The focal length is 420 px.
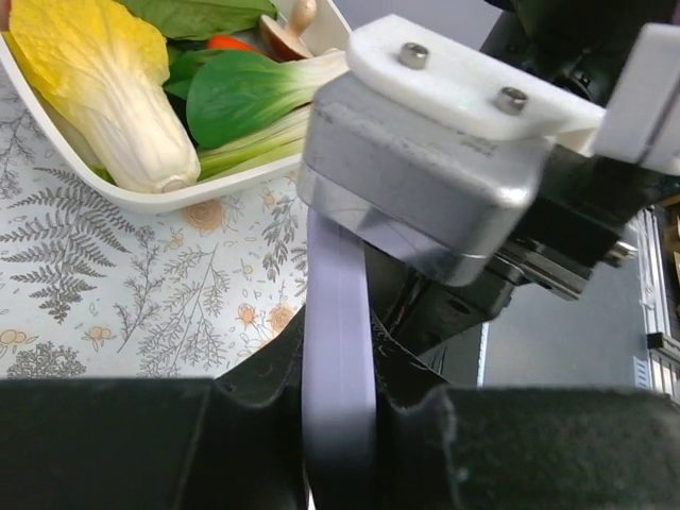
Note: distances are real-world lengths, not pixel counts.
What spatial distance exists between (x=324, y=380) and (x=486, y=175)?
0.043 m

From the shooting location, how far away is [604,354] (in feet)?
2.206

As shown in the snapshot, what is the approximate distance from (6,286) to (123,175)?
0.132 metres

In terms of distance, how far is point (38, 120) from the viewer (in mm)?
312

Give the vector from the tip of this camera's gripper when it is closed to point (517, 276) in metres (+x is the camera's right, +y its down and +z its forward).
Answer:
(0.051, -0.014, -0.034)

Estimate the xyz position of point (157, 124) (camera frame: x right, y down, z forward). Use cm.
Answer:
(-15.1, -11.0, 33.8)

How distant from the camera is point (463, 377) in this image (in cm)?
52.0

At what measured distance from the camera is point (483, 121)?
72mm

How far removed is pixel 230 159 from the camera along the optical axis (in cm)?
43.2

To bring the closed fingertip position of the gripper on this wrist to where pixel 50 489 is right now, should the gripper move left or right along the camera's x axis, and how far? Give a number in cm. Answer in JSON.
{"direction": "left", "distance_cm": 1.9}

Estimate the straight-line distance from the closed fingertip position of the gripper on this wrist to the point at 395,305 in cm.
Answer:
2.3

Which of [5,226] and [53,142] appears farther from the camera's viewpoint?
[5,226]

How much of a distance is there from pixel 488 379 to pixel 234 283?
349mm

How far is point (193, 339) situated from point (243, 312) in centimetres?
5.5

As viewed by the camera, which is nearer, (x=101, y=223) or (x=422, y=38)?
(x=422, y=38)

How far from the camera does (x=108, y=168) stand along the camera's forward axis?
13.51 inches

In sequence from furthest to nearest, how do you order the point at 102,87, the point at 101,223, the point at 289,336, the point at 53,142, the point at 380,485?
the point at 101,223
the point at 102,87
the point at 53,142
the point at 289,336
the point at 380,485

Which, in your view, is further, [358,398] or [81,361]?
[81,361]

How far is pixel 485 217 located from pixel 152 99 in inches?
14.16

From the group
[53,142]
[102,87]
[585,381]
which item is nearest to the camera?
[53,142]

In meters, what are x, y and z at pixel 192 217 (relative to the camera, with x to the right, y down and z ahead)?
(-0.154, -0.043, 0.428)

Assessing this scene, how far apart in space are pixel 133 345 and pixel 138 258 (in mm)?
82

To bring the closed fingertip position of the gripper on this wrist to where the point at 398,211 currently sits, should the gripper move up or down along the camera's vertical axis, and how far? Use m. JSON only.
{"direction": "up", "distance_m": 0.028}

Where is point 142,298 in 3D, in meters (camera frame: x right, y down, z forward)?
(-0.183, 0.036, 0.381)

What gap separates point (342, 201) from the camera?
8.2 cm

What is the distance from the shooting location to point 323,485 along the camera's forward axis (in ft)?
0.220

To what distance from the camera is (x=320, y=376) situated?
2.79 inches
